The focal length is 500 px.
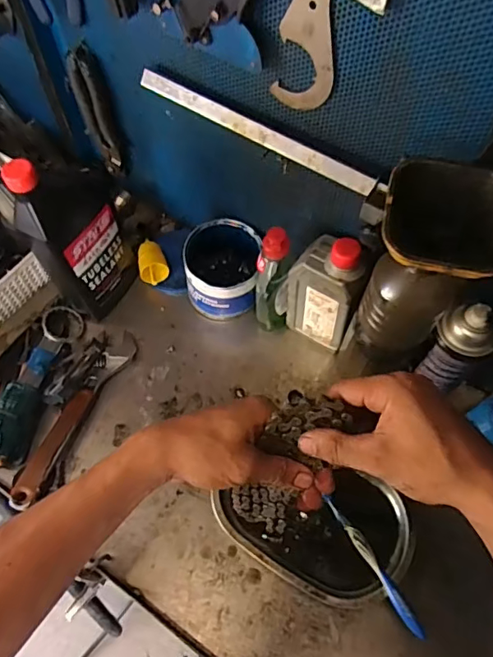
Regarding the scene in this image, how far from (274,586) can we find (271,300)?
32.1 centimetres

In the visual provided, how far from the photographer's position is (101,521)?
1.216 feet

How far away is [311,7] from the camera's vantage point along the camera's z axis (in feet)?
1.291

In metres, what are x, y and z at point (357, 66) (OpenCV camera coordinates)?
(0.091, -0.216, 0.417)

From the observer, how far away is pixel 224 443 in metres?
0.381

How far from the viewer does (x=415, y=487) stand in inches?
12.99

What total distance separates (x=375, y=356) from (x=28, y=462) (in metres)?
0.414

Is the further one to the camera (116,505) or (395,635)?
(395,635)

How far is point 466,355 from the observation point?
50.0cm

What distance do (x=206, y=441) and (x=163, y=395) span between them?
0.280 m

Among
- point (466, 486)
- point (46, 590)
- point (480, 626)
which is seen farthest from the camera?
point (480, 626)

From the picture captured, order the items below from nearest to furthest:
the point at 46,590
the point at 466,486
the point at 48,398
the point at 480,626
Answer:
the point at 466,486, the point at 46,590, the point at 480,626, the point at 48,398

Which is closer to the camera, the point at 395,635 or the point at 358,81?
the point at 358,81

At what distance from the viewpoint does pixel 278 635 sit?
0.512 meters

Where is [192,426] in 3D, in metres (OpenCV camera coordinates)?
(-0.041, 0.075, 0.388)

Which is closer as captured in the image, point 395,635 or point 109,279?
point 395,635

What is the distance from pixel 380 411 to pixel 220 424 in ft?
0.392

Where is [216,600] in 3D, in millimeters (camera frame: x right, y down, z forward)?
(-31, 284, 525)

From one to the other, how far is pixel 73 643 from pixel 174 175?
3.737 ft

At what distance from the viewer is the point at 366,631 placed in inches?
20.16

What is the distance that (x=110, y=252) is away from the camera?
642 mm

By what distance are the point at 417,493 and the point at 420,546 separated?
0.252 meters

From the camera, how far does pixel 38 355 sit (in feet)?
2.127
